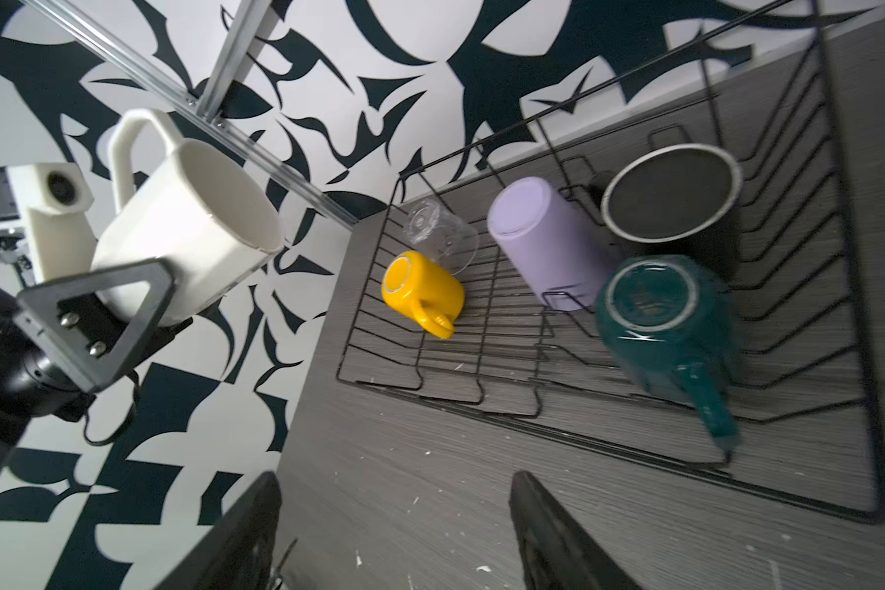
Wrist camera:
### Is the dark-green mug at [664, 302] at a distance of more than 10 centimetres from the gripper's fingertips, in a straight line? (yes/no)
Yes

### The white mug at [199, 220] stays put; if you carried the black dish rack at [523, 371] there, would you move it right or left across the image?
Left

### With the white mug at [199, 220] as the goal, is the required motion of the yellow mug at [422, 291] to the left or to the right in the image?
Left

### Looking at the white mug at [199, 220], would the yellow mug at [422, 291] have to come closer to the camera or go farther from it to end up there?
Closer

